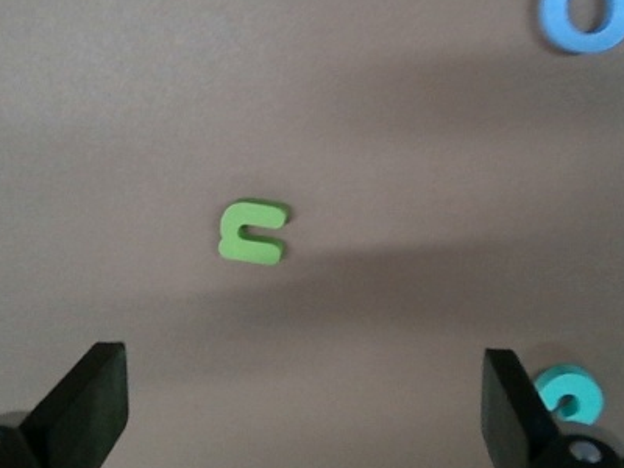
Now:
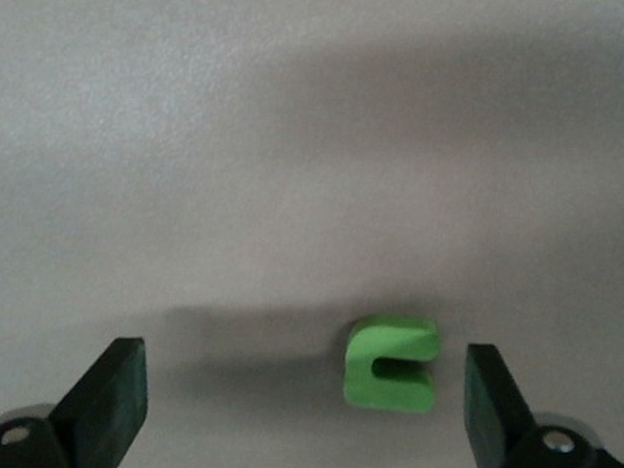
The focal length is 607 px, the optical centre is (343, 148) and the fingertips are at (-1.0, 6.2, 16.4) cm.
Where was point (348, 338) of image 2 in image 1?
[223, 212]
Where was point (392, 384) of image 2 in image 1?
[251, 243]
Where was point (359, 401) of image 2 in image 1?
[228, 255]
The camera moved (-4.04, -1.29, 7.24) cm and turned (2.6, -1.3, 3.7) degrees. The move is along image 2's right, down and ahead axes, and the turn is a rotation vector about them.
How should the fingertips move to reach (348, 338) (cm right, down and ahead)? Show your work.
Match in image 1: (223, 212)
Lens distortion: small
Without the rotation = (223, 212) rotated by (-2.6, 1.3, -3.7) degrees = (242, 247)
Disparity in x = 242 - 348 = -106 px
Pixels from centre = 242 - 343 = -101 px
Depth = (focal length * move right - pixels from centre * move ahead) / disparity = (607 * (-4.04) - (-101) * 7.24) / (-106) = (-2452.28 - (-731.24)) / (-106) = -1721.04 / (-106) = 16.2 cm
Right of the camera = (x - centre x) * depth / focal length = (348 - 343) * 16.2 / 607 = 0.1 cm
Down from the camera = (y - centre y) * depth / focal length = (338 - 148) * 16.2 / 607 = 5.1 cm
From the fingertips = (right, down, depth) - fingertips = (0.1, 5.1, 16.2) - (-1.0, 6.2, 16.4) = (1.1, -1.1, -0.2) cm
Between the fingers? maybe
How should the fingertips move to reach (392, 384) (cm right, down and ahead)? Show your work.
Match in image 1: (251, 243)
Lens distortion: small
Without the rotation = (251, 243) rotated by (-2.6, 1.3, -3.7) degrees = (272, 276)
Disparity in x = 272 - 392 = -120 px
Pixels from centre = 272 - 343 = -71 px
Depth = (focal length * move right - pixels from centre * move ahead) / disparity = (607 * (-4.04) - (-71) * 7.24) / (-120) = (-2452.28 - (-514.04)) / (-120) = -1938.24 / (-120) = 16.2 cm
Right of the camera = (x - centre x) * depth / focal length = (392 - 343) * 16.2 / 607 = 1.3 cm
Down from the camera = (y - centre y) * depth / focal length = (384 - 148) * 16.2 / 607 = 6.3 cm
From the fingertips = (right, down, depth) - fingertips = (1.3, 6.3, 16.2) - (-1.0, 6.2, 16.4) = (2.3, 0.1, -0.2) cm
Between the fingers? maybe
